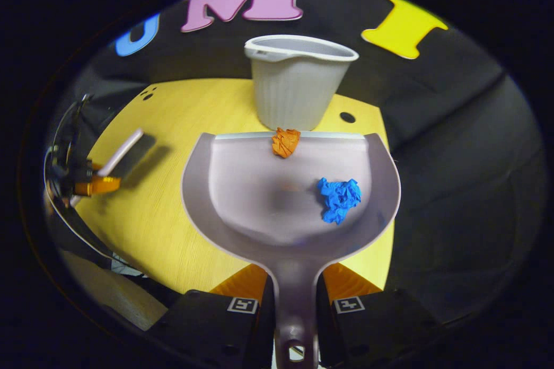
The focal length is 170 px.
Side to side, the width of the orange scrap seen at column 284, row 140 is about 27 millimetres.
Between the lilac dustpan seen at column 249, row 192 and the orange scrap seen at column 284, row 140, the distance is 69 millimetres.
